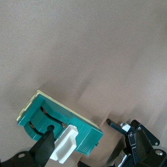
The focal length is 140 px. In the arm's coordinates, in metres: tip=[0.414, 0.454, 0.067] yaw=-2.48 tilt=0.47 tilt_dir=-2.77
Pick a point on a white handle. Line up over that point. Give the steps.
White handle: at (64, 143)
Where the gripper would land: (77, 108)
Offset right in the image ~ -0.035 m
Offset up in the image ~ -0.007 m
Image right, in the arm's axes = (cos(yaw), sin(yaw)) = (cos(-2.48), sin(-2.48)) = (-0.789, -0.614)
Image up, in the arm's axes = (-sin(yaw), cos(yaw)) = (0.614, -0.789)
Move = offset right * image right + offset up * image up = -0.035 * (-0.789, -0.614) + (-0.007) * (0.614, -0.789) = (0.023, 0.027) m
Goal = tip + move = (0.414, 0.454) + (0.023, 0.027) = (0.437, 0.481) m
Distance to move = sqrt(0.023**2 + 0.027**2) = 0.035 m
Lined up to begin with (within 0.02 m)? 0.035 >= 0.02, so no
